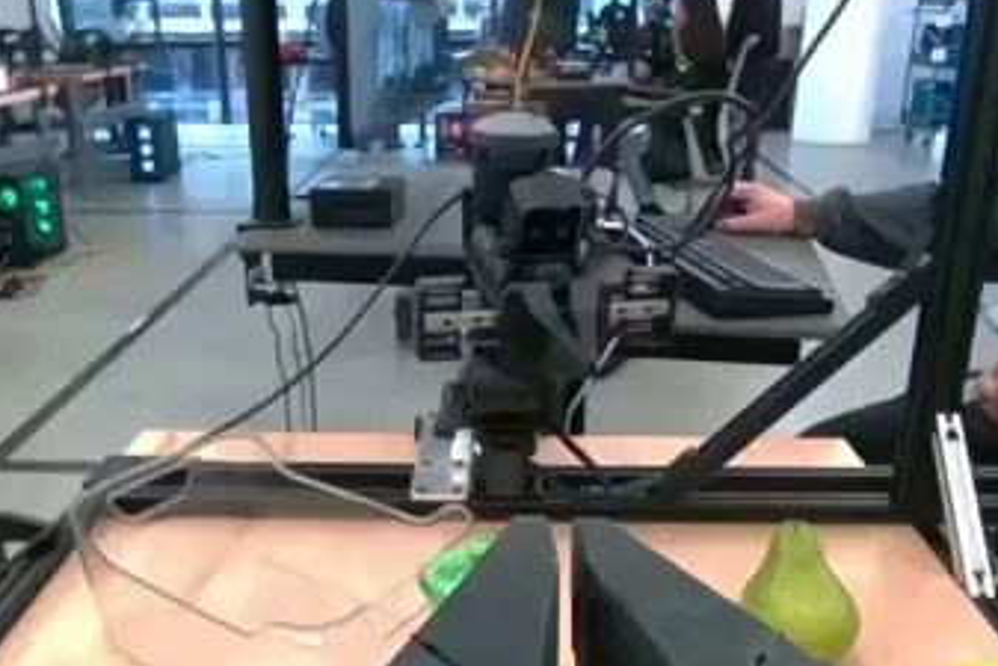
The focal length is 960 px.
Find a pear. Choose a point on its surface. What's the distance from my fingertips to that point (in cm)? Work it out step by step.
Where the fingertips would meet: at (558, 550), depth ≈ 11.0 cm
Pear: at (795, 596), depth ≈ 63.4 cm
Ahead = object depth - fingertip depth = 63.4 - 11.0 = 52.4 cm
Right of the fingertips ≈ 20.5 cm
Down from the fingertips ≈ 12.3 cm
Distance = sqrt(ahead^2 + right^2 + down^2) = sqrt(52.4^2 + 20.5^2 + 12.3^2) = 57.6 cm
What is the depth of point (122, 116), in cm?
500.8
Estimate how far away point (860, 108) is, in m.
5.424
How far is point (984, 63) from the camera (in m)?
0.679
